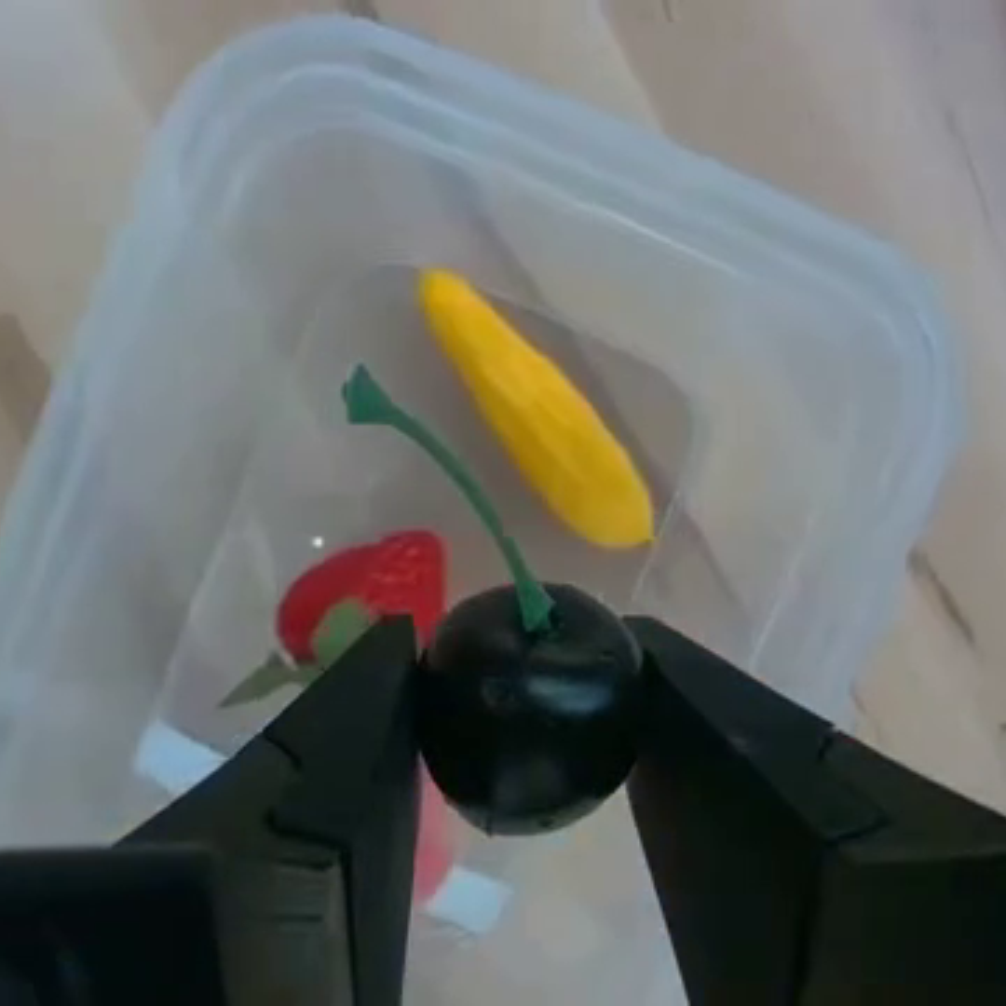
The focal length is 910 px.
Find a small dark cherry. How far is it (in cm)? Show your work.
Location: (529, 727)
Endpoints: (532, 632), (532, 834)
Apparent span = 834 - 632 = 202 px
Actual span ≈ 2.0 cm
Distance = focal length * actual span / apparent span = 910 * 2.0 / 202 = 9.0 cm
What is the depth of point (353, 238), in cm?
17.9
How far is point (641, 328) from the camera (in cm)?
17.9
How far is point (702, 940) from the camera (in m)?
0.080
